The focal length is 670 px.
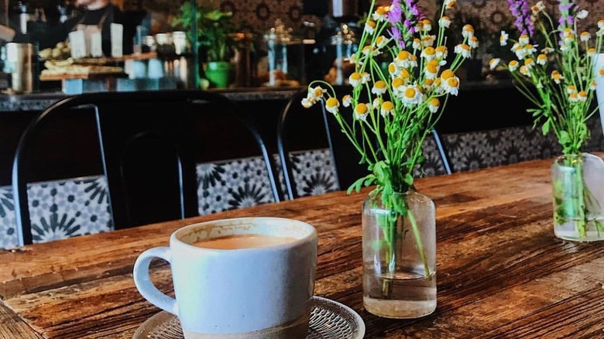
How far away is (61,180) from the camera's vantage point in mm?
2053

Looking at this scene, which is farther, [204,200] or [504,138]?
[504,138]

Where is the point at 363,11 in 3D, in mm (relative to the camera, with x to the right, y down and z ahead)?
(307, -786, 3318)

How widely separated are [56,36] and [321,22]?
1722mm

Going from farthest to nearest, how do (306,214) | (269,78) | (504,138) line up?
(504,138), (269,78), (306,214)

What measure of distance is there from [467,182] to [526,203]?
253mm

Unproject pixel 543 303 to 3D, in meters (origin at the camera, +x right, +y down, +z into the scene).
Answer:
(0.23, 0.13, 0.64)

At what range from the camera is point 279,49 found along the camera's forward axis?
290 centimetres

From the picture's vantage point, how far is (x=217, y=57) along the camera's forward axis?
2.65 m

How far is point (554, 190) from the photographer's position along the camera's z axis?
2.96ft

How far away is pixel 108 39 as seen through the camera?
92.0 inches

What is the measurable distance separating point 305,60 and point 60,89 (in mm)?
1221

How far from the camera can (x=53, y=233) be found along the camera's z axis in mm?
2076

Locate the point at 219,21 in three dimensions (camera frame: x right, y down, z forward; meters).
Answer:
(-0.34, -0.61, 2.73)

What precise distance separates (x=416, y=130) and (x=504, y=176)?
912 mm

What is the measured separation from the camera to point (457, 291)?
2.24ft

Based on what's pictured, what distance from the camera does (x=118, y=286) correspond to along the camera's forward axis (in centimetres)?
72

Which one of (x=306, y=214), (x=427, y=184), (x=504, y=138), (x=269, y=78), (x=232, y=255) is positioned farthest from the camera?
(x=504, y=138)

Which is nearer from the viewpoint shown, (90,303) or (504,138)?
(90,303)

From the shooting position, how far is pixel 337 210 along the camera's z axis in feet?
3.67

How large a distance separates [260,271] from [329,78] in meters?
2.59

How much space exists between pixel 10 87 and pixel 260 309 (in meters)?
1.86

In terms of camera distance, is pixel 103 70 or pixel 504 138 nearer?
pixel 103 70
